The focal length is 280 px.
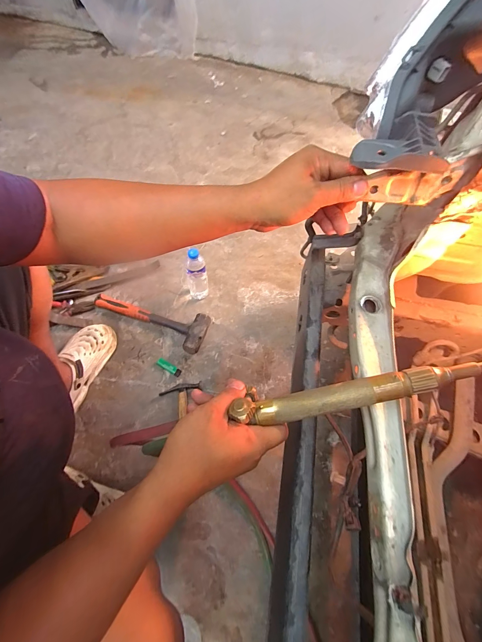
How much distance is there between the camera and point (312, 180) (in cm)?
31.0

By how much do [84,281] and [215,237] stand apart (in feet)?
2.52

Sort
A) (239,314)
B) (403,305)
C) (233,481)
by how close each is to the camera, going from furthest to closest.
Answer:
1. (239,314)
2. (233,481)
3. (403,305)

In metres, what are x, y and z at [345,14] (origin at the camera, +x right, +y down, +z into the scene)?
(0.519, -1.535, 1.414)

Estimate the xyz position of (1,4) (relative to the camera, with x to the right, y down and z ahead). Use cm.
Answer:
(-147.3, -194.7, 170.5)

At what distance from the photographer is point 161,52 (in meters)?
1.62

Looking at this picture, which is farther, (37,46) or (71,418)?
(37,46)

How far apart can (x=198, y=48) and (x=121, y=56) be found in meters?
0.45

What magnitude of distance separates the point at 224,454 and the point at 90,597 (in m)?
0.17

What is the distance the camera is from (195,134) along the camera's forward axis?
1380 mm

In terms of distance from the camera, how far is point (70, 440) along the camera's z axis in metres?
0.43

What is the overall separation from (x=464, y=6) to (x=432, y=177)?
166 millimetres

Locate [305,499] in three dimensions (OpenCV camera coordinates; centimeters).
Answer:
(8.2, 22.7, 36.3)

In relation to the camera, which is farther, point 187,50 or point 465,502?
point 187,50

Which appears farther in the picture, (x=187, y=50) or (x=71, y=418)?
(x=187, y=50)

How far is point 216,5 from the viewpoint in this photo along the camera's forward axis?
1479 mm

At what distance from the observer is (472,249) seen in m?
0.44

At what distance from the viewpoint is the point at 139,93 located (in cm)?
146.3

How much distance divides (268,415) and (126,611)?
0.932ft

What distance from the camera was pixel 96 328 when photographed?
843mm

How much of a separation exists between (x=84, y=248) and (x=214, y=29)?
6.371 feet

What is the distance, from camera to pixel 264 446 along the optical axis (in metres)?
0.30

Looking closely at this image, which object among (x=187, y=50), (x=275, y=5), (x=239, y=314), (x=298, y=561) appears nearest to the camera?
(x=298, y=561)
